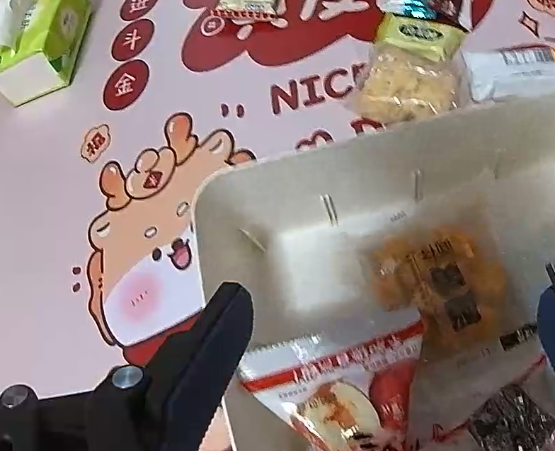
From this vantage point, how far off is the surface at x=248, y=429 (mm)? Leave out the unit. 197
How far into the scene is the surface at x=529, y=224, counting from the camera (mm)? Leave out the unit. 262
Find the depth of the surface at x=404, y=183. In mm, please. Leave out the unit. 270
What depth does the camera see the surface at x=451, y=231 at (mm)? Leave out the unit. 237
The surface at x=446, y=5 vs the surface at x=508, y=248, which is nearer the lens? surface at x=508, y=248
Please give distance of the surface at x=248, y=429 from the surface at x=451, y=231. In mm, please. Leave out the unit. 157
